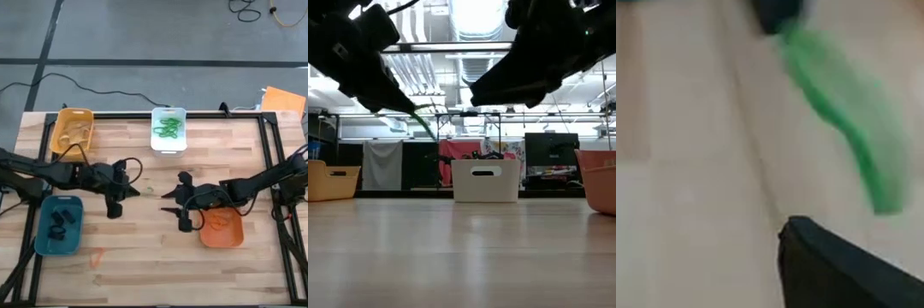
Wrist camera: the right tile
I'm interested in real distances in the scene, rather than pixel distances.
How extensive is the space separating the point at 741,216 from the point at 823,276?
19.6cm

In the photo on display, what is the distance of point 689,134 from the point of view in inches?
12.37

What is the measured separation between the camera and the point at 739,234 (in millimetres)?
276

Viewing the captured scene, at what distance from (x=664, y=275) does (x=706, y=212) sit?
40 millimetres

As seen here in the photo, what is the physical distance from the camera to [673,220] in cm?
27.4

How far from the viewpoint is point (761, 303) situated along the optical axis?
0.253 m

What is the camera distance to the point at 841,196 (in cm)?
30.4

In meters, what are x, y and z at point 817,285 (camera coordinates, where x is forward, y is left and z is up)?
(0.092, -0.007, -0.020)

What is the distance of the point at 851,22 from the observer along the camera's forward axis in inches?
16.39

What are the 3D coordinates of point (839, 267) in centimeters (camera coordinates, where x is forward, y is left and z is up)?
(8.7, -0.9, -1.6)

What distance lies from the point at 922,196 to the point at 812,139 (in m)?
0.062

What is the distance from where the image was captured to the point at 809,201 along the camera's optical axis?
298 mm

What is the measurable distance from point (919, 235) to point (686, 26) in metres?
0.196

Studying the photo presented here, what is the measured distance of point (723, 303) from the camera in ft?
0.817

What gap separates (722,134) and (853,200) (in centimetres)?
7.6

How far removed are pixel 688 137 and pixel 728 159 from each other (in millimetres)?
26

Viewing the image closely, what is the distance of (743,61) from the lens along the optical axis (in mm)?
367

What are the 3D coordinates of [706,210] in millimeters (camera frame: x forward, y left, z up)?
(281, 32, -27)
